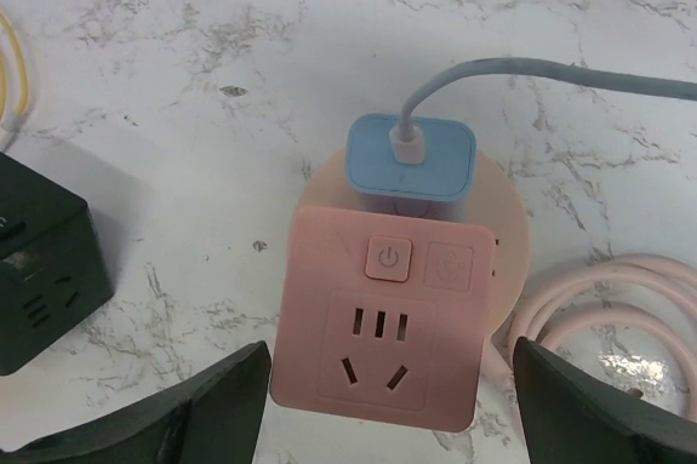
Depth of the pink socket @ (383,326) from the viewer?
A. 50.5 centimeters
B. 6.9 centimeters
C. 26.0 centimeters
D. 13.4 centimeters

D. 13.4 centimeters

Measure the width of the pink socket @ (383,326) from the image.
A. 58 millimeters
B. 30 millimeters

A. 58 millimeters

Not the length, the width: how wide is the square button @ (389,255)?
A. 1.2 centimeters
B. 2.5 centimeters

A. 1.2 centimeters

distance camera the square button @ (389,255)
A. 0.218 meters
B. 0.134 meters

B. 0.134 meters

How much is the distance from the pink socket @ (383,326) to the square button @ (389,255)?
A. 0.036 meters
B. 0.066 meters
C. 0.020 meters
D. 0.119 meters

C. 0.020 meters

